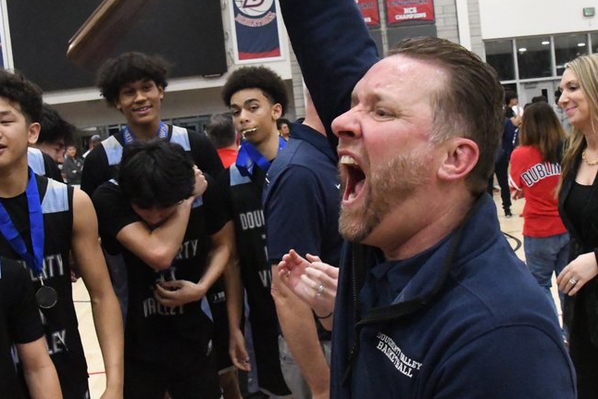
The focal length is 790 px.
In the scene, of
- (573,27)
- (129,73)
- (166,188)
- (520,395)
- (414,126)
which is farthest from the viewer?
(573,27)

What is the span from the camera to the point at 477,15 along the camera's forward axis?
17923mm

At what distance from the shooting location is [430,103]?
4.05 ft

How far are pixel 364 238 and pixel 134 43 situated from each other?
55.6 ft

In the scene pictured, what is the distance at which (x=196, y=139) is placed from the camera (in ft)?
11.8

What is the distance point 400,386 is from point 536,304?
0.77 feet

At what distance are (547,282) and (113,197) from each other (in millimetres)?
3128

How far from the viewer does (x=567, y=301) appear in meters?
2.86

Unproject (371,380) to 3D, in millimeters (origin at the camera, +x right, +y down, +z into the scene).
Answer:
(112, 277, 1208)

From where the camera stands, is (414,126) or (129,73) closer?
(414,126)

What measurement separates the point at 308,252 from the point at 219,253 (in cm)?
94

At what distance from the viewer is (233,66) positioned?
17542mm

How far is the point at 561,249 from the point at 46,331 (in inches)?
133

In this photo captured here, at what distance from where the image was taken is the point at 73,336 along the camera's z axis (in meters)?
2.83

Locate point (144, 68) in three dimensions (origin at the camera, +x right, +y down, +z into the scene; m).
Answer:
(-0.68, -0.59, 3.63)

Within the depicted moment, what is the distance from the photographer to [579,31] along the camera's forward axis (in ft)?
59.1

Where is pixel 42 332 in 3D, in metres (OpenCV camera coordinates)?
(-0.79, 0.41, 2.55)

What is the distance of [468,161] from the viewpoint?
125 cm

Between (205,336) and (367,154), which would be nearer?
(367,154)

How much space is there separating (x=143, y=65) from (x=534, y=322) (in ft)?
9.40

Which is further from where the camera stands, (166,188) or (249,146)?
(249,146)

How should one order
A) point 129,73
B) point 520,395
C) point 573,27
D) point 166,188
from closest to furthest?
point 520,395
point 166,188
point 129,73
point 573,27

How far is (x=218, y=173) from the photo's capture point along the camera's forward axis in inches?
141
